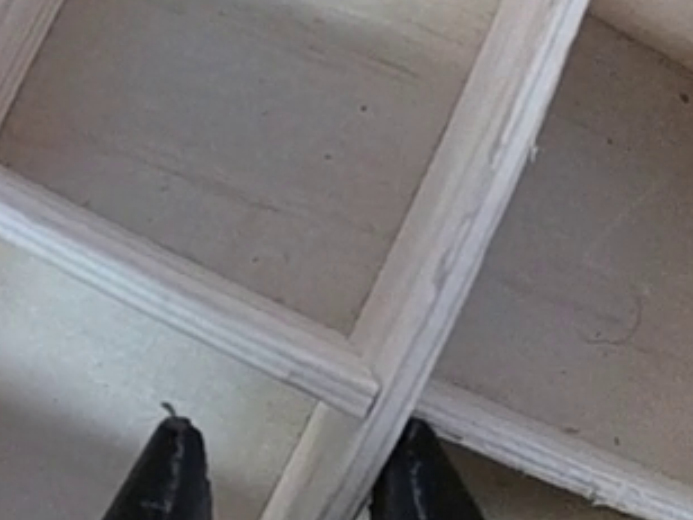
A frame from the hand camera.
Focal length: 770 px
Prompt: Camera-to-surface at (268, 446) range?
Response: Maybe 13 centimetres.

Prompt: Are the camera and the surface at (428, 149) less than 30 centimetres apart? Return a boolean.
Response: true

Prompt: How far away from the viewer does the surface at (343, 3) sit?
Response: Depth: 14 centimetres.

